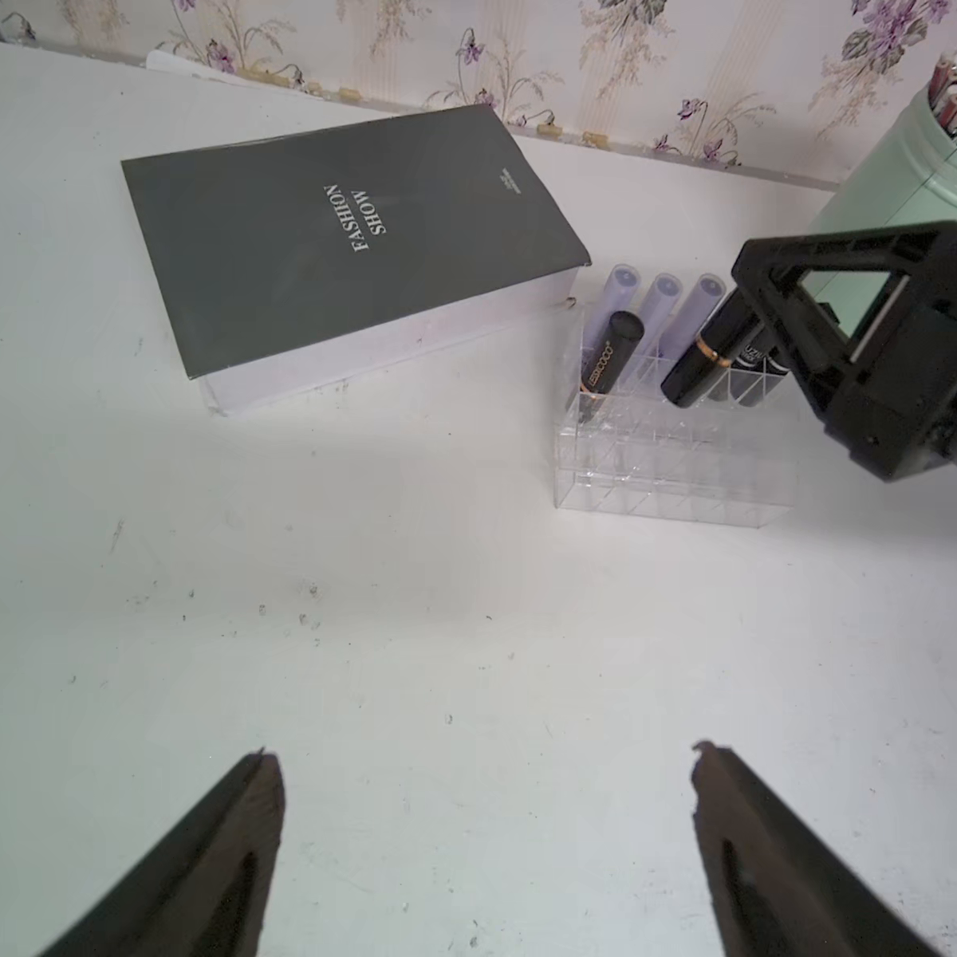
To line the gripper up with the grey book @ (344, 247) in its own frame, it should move 9.4 centimeters to the left and 5.3 centimeters up.
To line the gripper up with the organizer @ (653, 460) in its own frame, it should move 11.1 centimeters to the right and 7.2 centimeters down.
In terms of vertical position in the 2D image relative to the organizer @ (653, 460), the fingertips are further down.
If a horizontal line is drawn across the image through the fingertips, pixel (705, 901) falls below it.
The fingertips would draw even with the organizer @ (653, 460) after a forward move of 27.0 centimeters.
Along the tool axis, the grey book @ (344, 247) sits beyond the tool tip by 30.7 centimeters.
